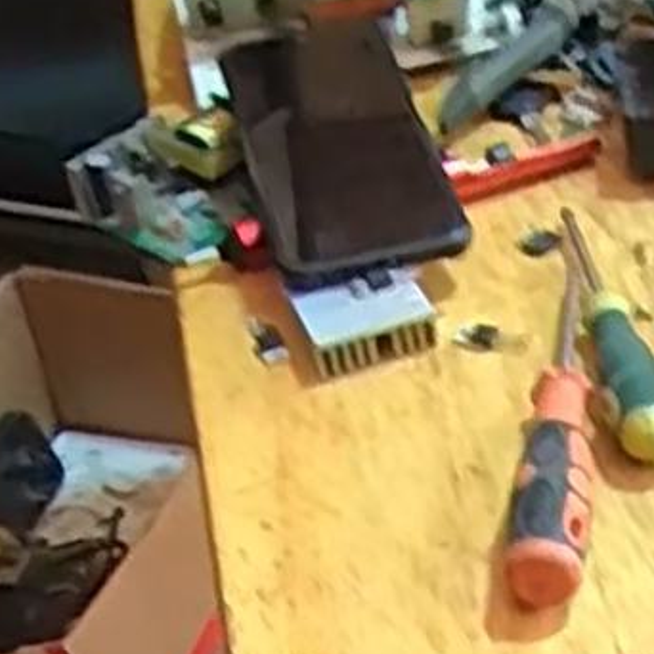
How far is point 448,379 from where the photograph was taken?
1.806 feet

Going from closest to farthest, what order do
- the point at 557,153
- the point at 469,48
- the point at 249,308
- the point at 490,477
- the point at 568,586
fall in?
the point at 568,586
the point at 490,477
the point at 249,308
the point at 557,153
the point at 469,48

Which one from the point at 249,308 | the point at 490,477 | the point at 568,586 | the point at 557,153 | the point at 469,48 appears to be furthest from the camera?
the point at 469,48

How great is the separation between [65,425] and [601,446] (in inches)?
32.82

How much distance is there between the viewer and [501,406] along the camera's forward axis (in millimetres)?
533

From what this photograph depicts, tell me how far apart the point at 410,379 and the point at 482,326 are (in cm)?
3.6

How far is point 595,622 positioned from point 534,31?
335 mm

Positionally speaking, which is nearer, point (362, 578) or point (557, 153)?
point (362, 578)

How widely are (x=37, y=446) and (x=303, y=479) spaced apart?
77.4 cm

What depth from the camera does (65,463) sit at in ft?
4.17

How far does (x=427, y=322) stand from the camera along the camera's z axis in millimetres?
556

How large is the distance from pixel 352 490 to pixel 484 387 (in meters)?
0.08

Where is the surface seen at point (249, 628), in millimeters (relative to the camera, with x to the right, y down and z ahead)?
(-24, 95, 466)

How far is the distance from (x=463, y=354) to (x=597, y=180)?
12.9 cm

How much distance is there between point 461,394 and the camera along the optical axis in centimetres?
54.3

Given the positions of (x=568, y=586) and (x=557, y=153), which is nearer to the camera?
(x=568, y=586)

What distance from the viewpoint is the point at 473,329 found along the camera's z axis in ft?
1.83

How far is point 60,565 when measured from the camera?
1.14m

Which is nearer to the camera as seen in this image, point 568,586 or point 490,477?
point 568,586

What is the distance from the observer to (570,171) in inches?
25.35

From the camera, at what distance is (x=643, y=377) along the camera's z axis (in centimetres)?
49.9

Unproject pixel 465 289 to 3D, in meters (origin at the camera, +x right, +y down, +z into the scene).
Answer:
(0.056, -0.015, 0.591)

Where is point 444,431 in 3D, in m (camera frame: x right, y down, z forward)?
(0.042, 0.037, 0.524)
